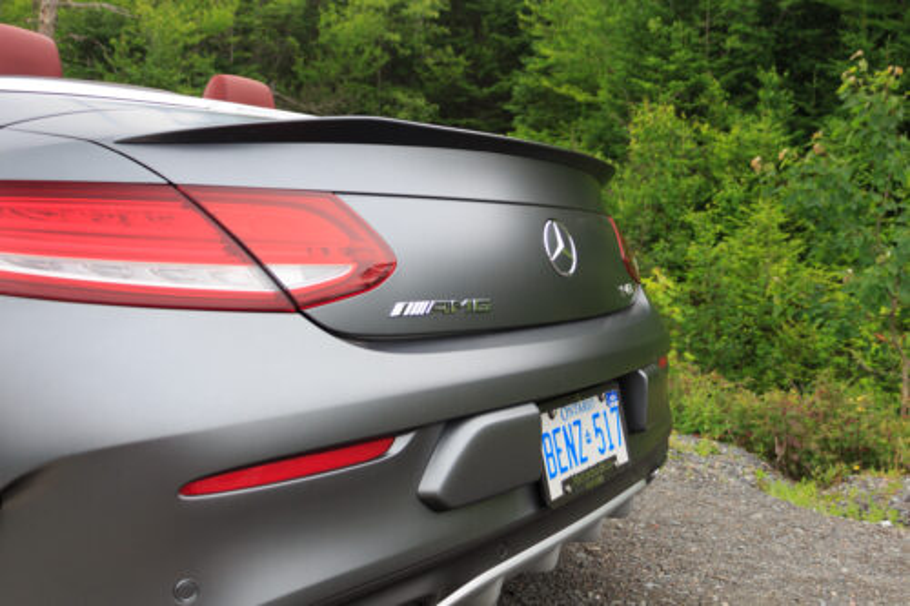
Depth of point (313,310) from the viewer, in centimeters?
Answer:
Around 140.1 cm.
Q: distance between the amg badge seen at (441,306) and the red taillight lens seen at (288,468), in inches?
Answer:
Close to 13.1 in.
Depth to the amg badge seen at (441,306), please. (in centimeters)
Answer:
Looks like 152.2 cm.
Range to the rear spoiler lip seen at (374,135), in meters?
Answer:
It's about 1.533 m away.
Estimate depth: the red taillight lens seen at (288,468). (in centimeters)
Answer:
About 134.0 cm.
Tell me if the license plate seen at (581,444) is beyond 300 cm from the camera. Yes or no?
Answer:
no
